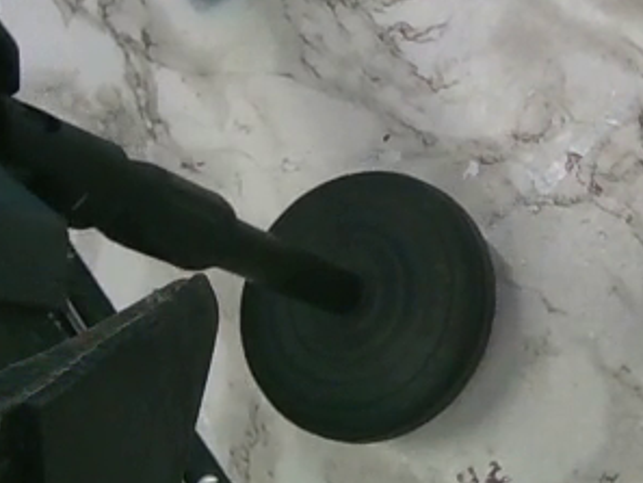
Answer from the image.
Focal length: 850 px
Range to the point at (410, 105)?
a. 40.2 cm
b. 71.0 cm
a.
Distance between the point at (319, 442) and the point at (61, 100) please
a. 42.5 cm
b. 25.6 cm
b.
Along the viewing direction, how far away is the point at (61, 100)?
a. 11.2 cm
b. 50.9 cm
c. 108.7 cm
d. 23.9 cm
b.
farther from camera: the point at (628, 388) or the point at (442, 102)?
a. the point at (442, 102)
b. the point at (628, 388)
a.
When you look at this photo, can you tell me which of the two, the point at (340, 18) or the point at (525, 200), is positioned farther away from the camera that took it?
a. the point at (525, 200)
b. the point at (340, 18)
b.
Could you estimate how far the point at (319, 442) is from the camera?
a. 3.9 cm
b. 38.2 cm
c. 17.8 cm
d. 8.3 cm
b.
